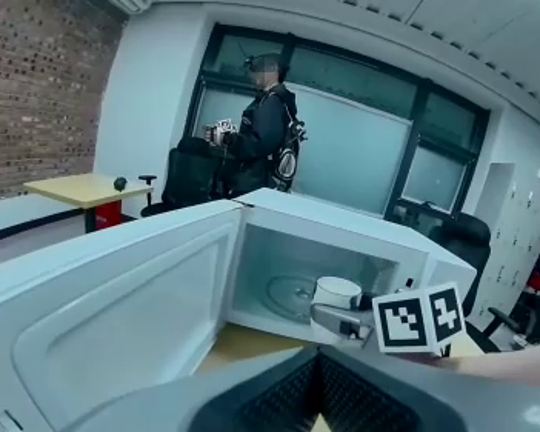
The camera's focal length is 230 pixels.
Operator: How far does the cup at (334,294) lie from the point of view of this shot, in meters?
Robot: 0.309 meters.
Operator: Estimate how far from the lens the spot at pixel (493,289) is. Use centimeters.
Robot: 183.6 centimeters.
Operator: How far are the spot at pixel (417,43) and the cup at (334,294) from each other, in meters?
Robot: 2.857 meters.
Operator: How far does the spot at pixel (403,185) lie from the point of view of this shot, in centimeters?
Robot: 250.2 centimeters.
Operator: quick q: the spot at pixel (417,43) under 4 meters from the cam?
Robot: Yes.
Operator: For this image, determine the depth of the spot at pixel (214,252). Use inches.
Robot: 12.9 inches.
